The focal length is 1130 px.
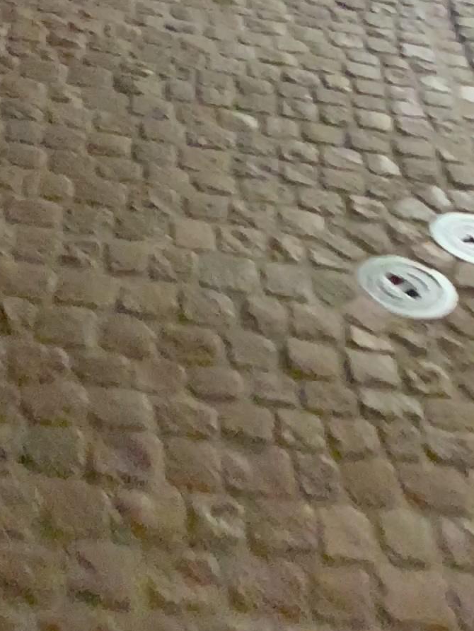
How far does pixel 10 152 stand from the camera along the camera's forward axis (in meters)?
2.37

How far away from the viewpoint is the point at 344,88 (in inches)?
116

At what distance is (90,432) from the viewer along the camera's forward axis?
1.78m

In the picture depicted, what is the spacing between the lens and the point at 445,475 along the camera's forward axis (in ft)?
6.07

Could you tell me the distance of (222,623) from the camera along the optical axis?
1555 millimetres

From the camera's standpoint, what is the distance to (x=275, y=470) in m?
1.79

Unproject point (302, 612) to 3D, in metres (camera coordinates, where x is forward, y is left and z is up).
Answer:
(1.59, -0.09, -0.40)

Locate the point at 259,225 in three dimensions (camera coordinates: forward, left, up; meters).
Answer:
(2.33, -0.05, 0.19)

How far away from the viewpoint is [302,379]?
197 cm

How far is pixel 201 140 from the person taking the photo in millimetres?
2562

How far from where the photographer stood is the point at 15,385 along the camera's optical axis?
1.83m

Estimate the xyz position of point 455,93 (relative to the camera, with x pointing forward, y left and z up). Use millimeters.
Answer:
(3025, -598, 603)
